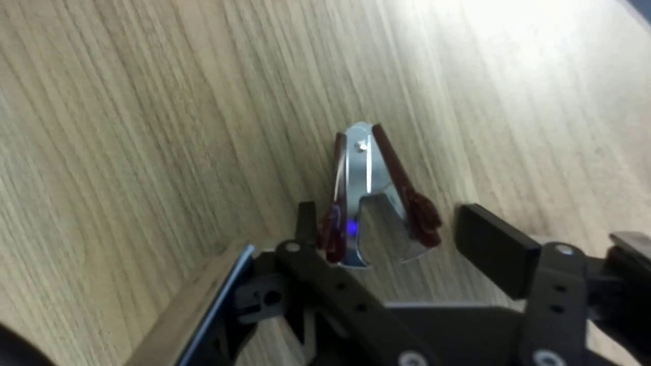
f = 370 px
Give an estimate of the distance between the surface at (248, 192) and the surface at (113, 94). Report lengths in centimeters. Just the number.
8.0
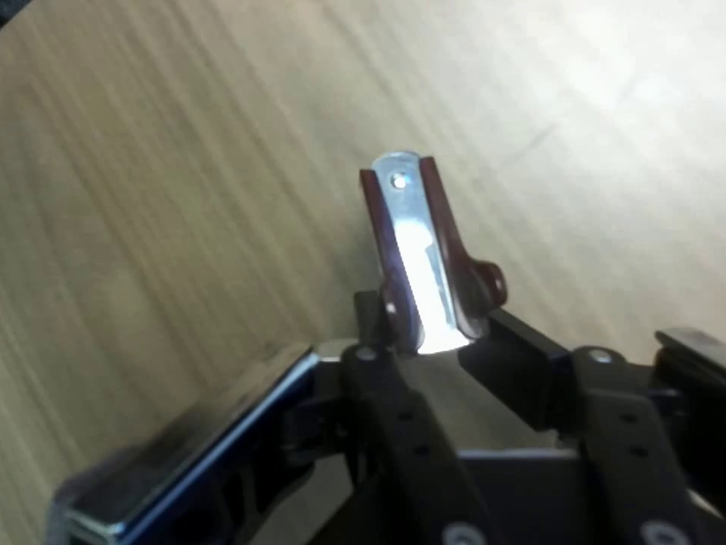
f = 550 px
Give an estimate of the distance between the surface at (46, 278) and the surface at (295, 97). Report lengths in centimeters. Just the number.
12.9
